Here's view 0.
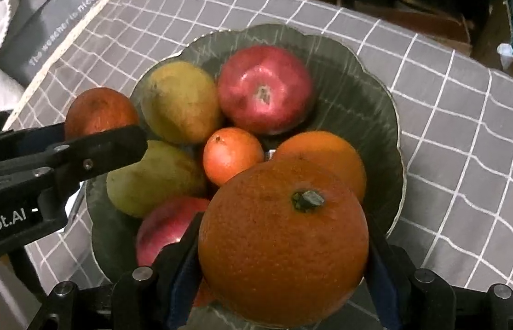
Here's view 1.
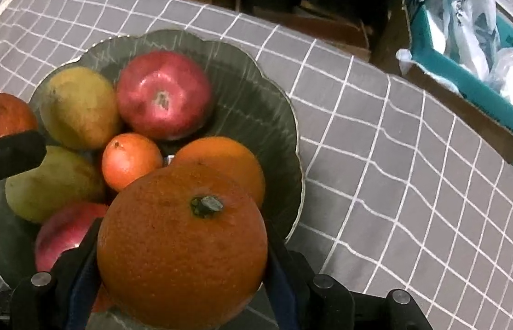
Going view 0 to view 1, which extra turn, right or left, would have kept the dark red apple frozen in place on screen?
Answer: left
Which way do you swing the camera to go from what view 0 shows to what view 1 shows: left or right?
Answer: right
